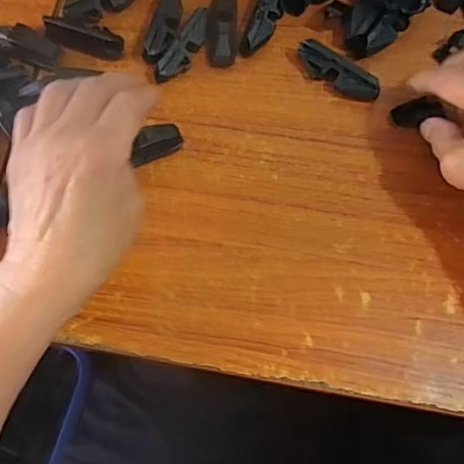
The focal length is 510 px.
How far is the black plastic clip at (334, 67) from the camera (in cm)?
39.9
